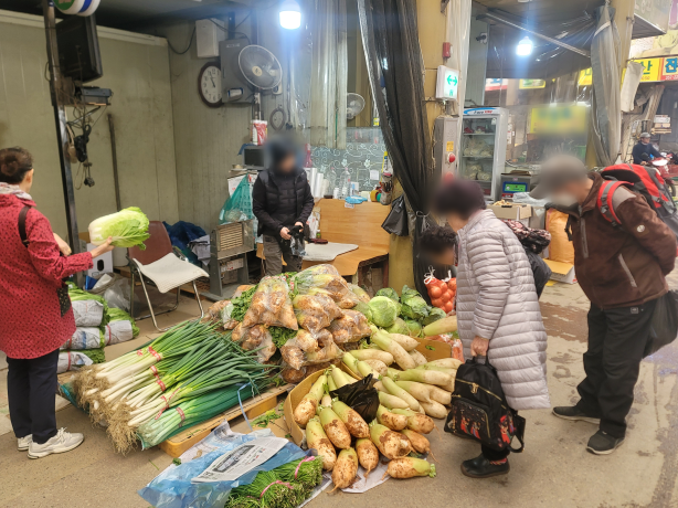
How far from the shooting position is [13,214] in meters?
2.56

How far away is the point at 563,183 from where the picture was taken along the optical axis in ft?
8.97

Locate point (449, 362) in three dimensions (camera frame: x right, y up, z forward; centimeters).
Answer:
(80, -79, 362)

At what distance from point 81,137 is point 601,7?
338 inches

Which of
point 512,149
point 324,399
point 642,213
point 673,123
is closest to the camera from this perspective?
point 642,213

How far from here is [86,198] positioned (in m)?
6.98

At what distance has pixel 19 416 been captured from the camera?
2.88 metres

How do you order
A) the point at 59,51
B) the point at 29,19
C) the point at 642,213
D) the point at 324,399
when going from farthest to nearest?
the point at 29,19, the point at 59,51, the point at 324,399, the point at 642,213

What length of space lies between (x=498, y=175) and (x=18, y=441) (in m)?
7.27

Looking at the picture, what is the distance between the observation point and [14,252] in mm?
2588

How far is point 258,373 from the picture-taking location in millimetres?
3307

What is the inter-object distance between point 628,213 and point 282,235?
9.51 ft

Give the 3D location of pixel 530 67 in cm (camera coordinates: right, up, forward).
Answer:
(380, 369, 988)

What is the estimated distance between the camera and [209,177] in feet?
24.6

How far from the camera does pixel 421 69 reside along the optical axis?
4.68 m

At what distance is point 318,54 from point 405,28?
1.03 m

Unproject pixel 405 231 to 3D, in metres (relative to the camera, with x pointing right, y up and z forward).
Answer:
(0.68, 0.23, 5.11)

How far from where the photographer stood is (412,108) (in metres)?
4.65

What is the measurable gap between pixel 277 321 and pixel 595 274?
1.99 meters

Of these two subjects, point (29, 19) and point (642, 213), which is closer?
point (642, 213)

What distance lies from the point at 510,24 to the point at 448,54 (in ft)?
16.3

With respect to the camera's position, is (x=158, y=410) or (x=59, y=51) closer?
(x=158, y=410)

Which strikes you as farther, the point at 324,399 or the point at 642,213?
the point at 324,399
